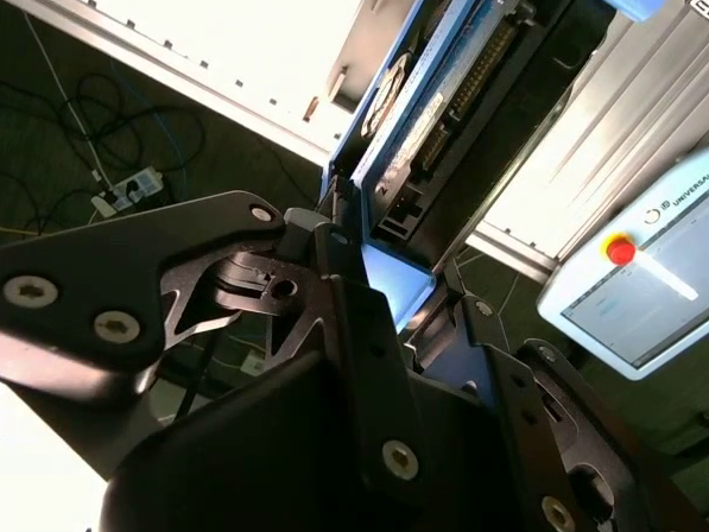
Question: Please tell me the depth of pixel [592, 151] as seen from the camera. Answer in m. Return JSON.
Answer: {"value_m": 0.529}

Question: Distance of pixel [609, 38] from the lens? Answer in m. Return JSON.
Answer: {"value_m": 0.470}

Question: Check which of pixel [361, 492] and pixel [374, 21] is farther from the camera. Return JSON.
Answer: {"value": "pixel [374, 21]"}

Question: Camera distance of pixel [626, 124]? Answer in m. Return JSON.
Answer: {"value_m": 0.513}

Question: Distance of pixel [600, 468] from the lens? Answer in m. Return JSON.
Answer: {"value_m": 0.100}

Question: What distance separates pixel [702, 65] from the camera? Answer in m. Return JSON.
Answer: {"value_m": 0.482}

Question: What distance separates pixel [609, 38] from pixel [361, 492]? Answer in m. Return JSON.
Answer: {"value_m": 0.551}

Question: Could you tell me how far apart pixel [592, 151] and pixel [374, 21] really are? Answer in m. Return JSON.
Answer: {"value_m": 0.282}

